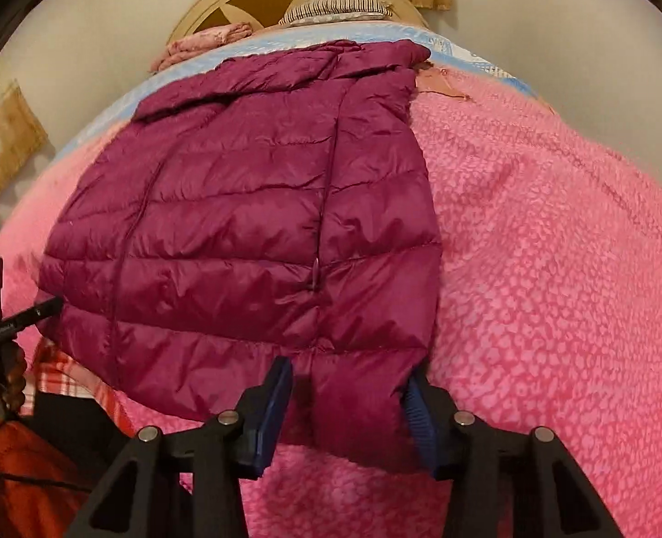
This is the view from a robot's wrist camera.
Measure how far the spot at [300, 303] and the spot at [443, 327] are from each other. Use inches. Round it. Tell me briefly.
=> Estimated: 3 inches.
the spot at [300, 303] further than 3 inches from cam
=> yes
Find the distance between the spot at [146, 355] and the camera. Use inches. Round it. Tell me briefly.
=> It's 6 inches away.
Which is closer to where the photo was taken from, the spot at [476, 164] or the spot at [265, 404]? Tell me briefly.
=> Going with the spot at [265, 404].
Estimate the camera's range to the spot at [443, 327]. Use inches. Round it. Tell me briefly.
=> The spot at [443, 327] sits about 4 inches away.
